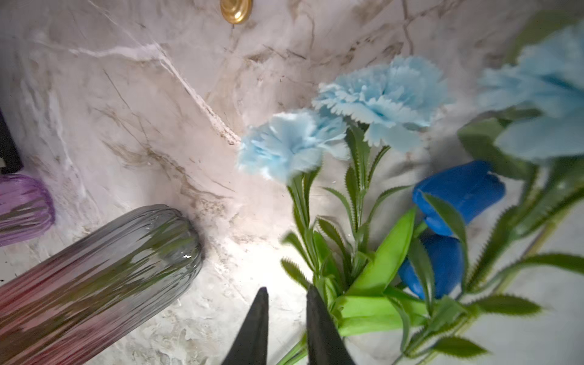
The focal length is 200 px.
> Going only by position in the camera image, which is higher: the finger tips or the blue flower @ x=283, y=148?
The blue flower @ x=283, y=148.
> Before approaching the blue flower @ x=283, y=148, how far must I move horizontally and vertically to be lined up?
Left: 0.00 meters and up: 0.05 meters.
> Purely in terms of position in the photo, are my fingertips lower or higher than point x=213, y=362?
Higher.
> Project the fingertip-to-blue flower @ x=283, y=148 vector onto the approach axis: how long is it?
Around 0.05 meters.
